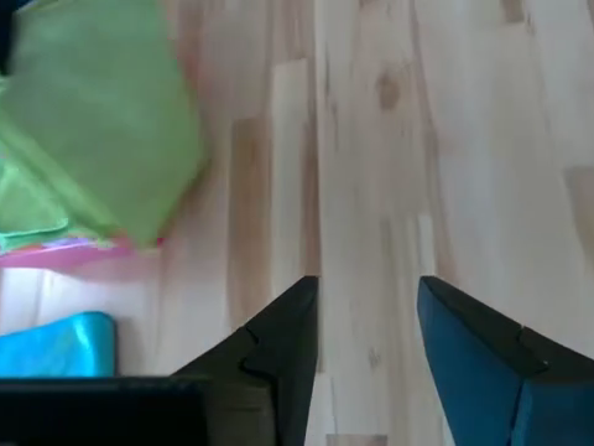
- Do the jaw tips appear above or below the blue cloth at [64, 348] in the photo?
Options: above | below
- above
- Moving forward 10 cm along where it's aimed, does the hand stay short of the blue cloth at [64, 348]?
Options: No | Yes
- Yes
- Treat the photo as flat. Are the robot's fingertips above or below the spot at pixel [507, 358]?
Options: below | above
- above
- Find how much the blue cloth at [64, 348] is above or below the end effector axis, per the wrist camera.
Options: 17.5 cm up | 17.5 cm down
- 17.5 cm down
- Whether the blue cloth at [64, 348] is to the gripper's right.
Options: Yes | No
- No
